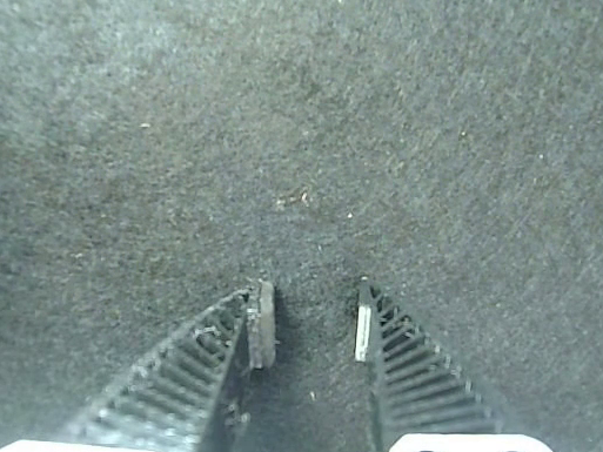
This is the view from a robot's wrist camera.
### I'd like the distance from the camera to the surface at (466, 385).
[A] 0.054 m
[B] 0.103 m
[B] 0.103 m

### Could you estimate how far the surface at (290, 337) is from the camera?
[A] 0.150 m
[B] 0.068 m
[A] 0.150 m

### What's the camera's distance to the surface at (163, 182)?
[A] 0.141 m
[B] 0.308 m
[A] 0.141 m

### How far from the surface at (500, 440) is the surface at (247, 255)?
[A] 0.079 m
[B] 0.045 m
[A] 0.079 m

